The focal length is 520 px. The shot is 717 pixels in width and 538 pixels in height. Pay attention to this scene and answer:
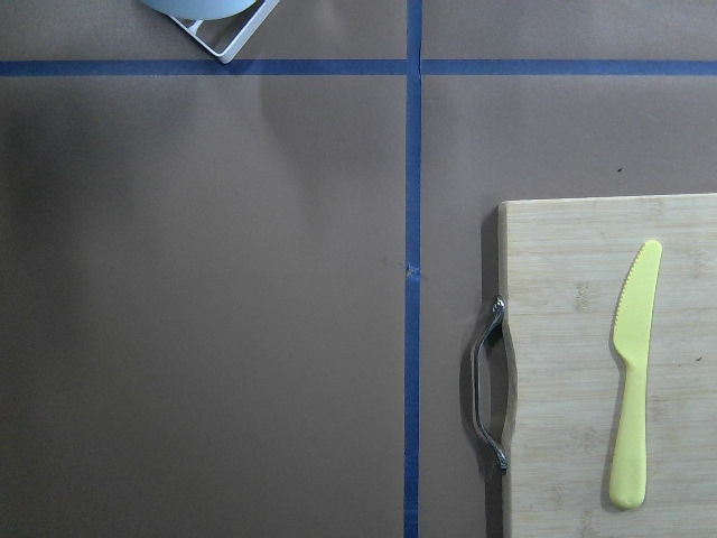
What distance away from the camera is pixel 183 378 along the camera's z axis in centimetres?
35.1

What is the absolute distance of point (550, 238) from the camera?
33.6 cm

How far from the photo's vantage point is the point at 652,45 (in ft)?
1.124

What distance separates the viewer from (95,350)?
1.148 feet

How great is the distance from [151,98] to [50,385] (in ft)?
0.669

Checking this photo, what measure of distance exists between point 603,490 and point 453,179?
0.228 m

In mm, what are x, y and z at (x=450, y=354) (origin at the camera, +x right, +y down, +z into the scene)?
(62, 56, 352)

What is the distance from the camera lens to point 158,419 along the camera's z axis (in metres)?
0.352

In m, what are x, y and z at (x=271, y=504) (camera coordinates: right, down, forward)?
(-0.060, 0.159, 0.356)

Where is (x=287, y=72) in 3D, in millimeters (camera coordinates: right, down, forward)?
(-47, -131, 343)

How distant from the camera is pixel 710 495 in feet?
1.133

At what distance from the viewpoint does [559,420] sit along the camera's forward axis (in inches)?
13.45

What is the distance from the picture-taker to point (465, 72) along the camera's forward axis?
343 mm

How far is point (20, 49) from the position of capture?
34.2cm

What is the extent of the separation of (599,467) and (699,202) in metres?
0.185

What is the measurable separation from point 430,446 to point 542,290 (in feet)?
0.422

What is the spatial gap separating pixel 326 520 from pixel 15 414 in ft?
0.732

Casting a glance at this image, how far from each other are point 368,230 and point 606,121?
0.174 m
